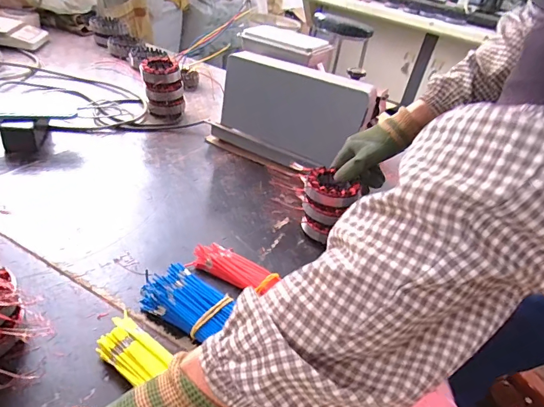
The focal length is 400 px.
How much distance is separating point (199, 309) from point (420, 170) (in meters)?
0.322

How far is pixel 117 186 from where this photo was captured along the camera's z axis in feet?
2.246

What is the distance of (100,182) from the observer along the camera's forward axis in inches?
27.10

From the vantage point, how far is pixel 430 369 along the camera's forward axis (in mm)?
248

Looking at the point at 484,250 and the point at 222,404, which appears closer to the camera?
the point at 484,250

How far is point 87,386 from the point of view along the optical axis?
0.400m

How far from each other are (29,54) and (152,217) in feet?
2.673

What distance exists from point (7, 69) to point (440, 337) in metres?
1.154

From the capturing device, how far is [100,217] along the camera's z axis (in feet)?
1.991

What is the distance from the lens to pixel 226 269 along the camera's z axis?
54.2 cm

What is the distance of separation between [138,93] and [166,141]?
29.1 cm

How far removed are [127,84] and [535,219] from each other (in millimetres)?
1085

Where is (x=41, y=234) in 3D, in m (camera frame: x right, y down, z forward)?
(-0.318, 0.043, 0.553)

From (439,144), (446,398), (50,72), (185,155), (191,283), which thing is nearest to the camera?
(439,144)

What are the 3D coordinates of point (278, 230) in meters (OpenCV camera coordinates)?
(0.011, 0.044, 0.658)

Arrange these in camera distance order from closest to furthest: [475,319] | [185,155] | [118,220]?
[475,319]
[118,220]
[185,155]

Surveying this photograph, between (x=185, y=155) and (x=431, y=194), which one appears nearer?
(x=431, y=194)

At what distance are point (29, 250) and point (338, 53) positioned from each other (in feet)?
6.423

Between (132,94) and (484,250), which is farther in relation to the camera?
(132,94)

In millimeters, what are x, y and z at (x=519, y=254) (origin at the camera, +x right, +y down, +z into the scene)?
(134, 28, 217)

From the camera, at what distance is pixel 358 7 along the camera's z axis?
234.7 centimetres

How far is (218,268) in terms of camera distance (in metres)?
0.543

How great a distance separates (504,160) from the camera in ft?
0.672
